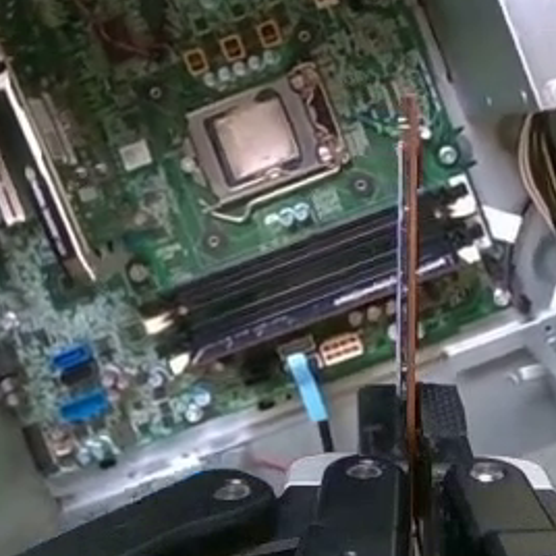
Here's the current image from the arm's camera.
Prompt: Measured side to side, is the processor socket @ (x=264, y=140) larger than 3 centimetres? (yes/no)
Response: yes

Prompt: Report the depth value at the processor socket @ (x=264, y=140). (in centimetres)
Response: 38.4

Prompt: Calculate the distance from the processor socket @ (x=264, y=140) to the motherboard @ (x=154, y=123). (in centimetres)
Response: 5.4

